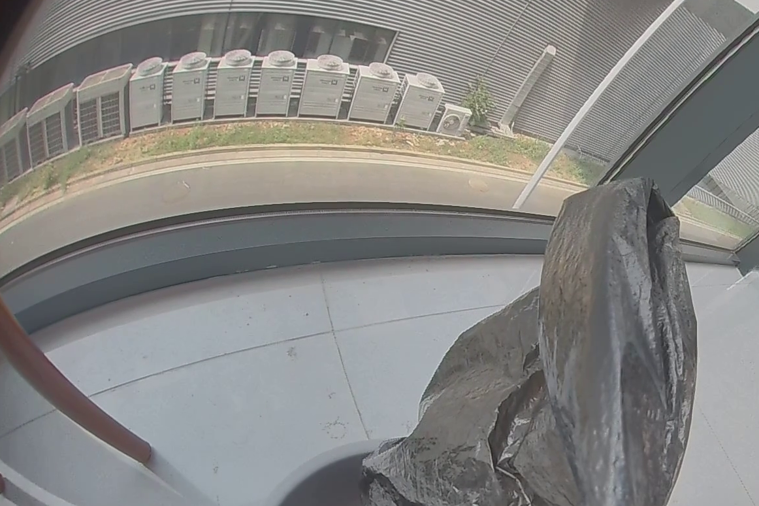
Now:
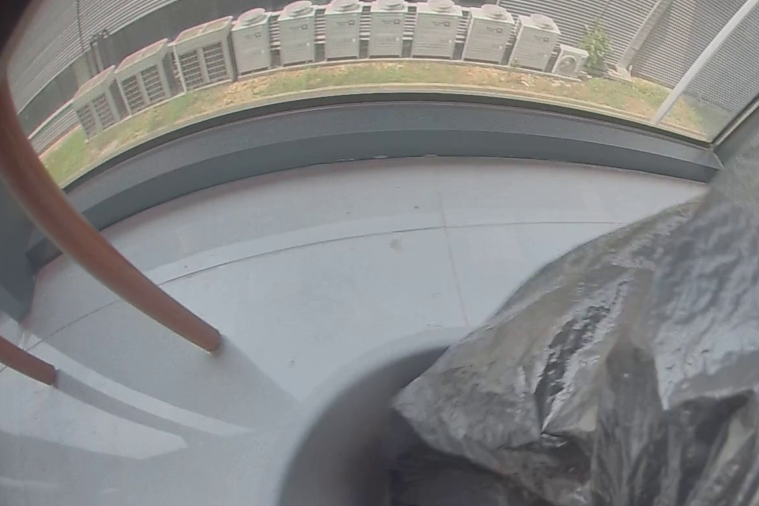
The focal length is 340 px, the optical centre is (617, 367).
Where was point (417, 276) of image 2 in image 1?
[314, 381]
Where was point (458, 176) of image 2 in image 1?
[341, 280]
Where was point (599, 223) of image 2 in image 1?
[471, 310]
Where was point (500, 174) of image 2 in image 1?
[379, 275]
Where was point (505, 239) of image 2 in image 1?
[388, 337]
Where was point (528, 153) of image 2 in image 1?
[402, 252]
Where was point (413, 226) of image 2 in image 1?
[306, 334]
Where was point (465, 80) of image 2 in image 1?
[343, 188]
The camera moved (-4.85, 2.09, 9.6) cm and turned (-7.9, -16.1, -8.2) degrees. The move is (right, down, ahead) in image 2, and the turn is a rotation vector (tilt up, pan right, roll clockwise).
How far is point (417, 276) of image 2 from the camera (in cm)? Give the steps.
Same point in image 1: (314, 381)
Lens distortion: too large to triangulate
Depth ≈ 38.3 cm
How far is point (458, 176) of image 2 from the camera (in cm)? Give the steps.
Same point in image 1: (341, 280)
Lens distortion: too large to triangulate
Depth ≈ 44.8 cm
